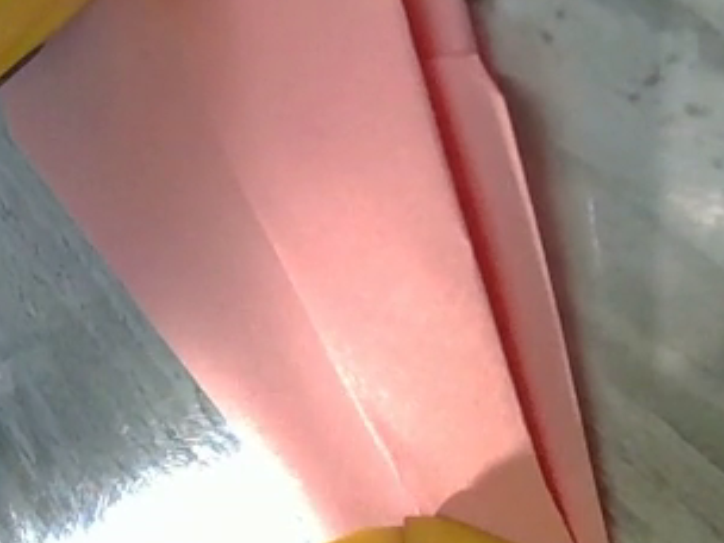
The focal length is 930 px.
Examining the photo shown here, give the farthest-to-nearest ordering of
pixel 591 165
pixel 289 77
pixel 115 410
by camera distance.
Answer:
pixel 115 410
pixel 289 77
pixel 591 165

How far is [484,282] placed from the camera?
0.074m

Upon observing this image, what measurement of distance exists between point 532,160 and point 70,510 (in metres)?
0.159

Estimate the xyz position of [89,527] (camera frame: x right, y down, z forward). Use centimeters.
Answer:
(-5.4, 5.1, 18.9)

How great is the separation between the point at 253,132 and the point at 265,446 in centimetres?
4.2

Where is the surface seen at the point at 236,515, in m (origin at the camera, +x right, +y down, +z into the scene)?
(-0.017, 0.033, 0.131)

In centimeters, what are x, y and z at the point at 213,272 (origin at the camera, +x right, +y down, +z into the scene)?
(-1.7, 0.0, 11.0)

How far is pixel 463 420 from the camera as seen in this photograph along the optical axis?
0.268 ft

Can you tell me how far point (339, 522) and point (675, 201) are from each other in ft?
0.208

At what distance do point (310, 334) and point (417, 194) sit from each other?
2.7 cm

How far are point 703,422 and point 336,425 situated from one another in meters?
0.045

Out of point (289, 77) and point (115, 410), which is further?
point (115, 410)

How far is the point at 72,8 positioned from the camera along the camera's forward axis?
0.317 feet

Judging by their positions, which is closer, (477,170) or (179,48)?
(477,170)

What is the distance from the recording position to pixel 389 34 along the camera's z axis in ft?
0.233

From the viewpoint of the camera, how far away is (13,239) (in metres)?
0.164

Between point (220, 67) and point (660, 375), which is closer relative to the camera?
point (660, 375)

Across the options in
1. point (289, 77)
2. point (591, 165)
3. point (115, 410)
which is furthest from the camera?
point (115, 410)

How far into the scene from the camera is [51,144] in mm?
134

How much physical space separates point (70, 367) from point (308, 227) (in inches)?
3.50

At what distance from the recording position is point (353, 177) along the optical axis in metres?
0.082

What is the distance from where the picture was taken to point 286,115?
0.284ft

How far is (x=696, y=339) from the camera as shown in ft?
0.202
